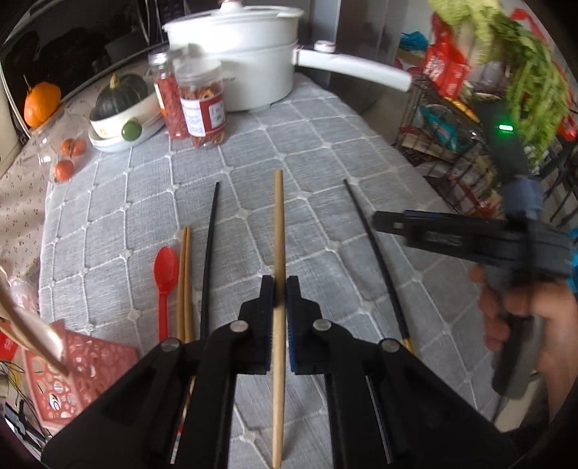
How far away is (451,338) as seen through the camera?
0.16 metres

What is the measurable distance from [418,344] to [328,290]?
0.11 m

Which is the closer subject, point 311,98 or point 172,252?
point 172,252

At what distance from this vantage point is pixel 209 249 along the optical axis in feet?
0.69

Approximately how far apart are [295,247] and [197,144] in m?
0.20

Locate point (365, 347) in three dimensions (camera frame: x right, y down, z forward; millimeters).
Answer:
(30, 43, 67)

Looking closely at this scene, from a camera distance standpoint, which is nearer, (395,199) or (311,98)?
(395,199)

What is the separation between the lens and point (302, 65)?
0.983 ft

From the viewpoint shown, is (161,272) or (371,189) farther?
(371,189)

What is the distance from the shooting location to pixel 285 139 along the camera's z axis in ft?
0.99

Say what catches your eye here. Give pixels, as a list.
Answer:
- wooden chopstick [278,231]

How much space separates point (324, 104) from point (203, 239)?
32.2cm

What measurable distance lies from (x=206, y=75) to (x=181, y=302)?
24.3 cm

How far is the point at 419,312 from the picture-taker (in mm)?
179

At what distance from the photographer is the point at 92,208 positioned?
0.23 metres

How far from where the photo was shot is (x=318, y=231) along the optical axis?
229 mm

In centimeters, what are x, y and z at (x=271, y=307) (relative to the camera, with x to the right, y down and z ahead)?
(-0.3, 3.5, 9.2)

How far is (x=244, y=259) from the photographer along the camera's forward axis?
0.690 ft
